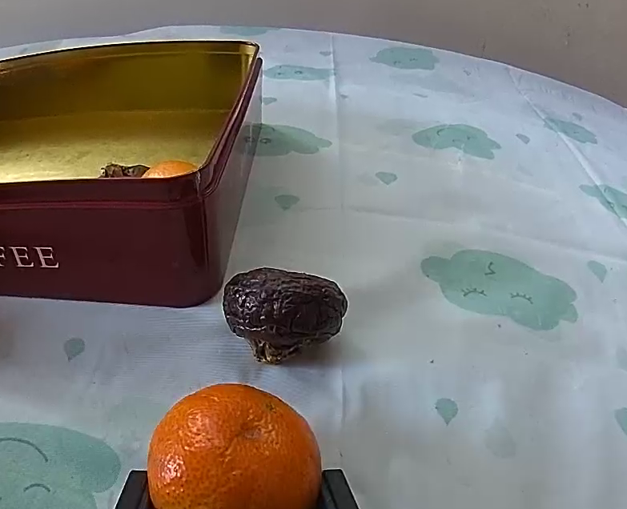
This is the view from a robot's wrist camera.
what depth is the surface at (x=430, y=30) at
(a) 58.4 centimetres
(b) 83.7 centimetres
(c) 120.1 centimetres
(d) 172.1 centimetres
a
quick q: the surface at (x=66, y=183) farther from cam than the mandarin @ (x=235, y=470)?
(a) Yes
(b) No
a
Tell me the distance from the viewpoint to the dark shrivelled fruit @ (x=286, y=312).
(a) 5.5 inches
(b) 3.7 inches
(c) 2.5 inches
a
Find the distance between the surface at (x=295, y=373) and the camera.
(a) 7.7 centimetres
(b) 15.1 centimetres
b
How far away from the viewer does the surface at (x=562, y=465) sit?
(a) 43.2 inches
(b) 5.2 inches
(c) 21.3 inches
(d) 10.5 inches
b
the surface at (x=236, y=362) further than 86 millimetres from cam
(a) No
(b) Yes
b
